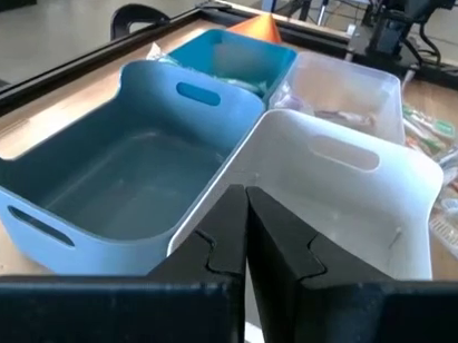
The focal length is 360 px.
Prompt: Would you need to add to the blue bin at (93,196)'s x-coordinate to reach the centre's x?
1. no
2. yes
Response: 2.

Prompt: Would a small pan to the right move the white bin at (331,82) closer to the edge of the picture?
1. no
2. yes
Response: 1.

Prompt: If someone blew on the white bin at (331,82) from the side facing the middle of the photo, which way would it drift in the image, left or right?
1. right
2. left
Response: 1.

